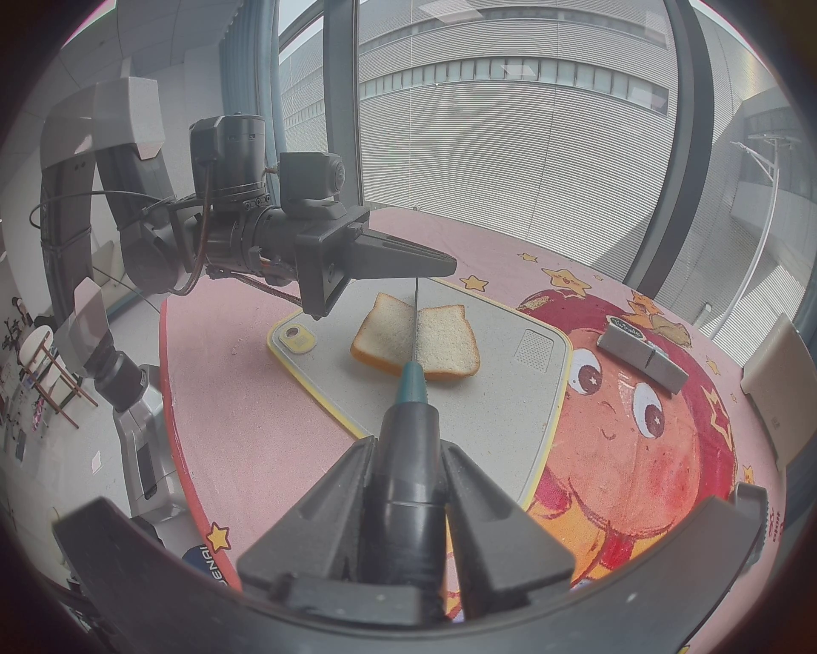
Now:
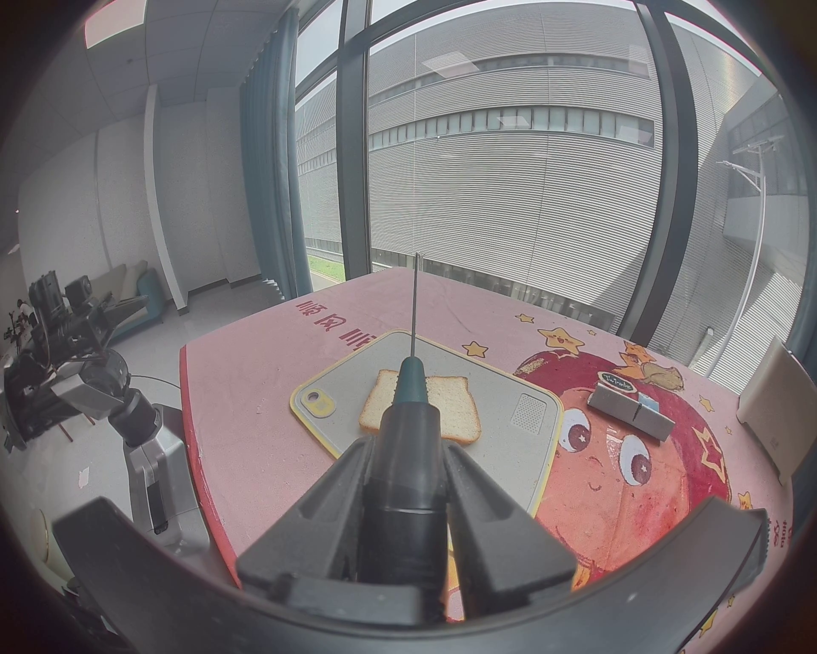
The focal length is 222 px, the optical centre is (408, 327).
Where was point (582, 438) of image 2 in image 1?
[593, 381]
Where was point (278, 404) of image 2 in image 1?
[255, 343]
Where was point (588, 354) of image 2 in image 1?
[595, 297]
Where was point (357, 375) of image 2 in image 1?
[342, 308]
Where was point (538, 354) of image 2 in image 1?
[542, 292]
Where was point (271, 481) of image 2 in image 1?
[243, 426]
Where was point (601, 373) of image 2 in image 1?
[610, 317]
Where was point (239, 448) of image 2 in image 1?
[212, 393]
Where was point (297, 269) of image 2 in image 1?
hidden
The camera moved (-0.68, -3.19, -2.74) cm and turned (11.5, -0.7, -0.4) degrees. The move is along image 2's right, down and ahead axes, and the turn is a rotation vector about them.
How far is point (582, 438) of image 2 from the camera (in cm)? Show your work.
In image 1: (593, 381)
Lens distortion: too large to triangulate
Depth by eye ≈ 17.7 cm
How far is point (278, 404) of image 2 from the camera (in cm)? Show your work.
In image 1: (255, 343)
Lens distortion: too large to triangulate
Depth by eye ≈ 21.8 cm
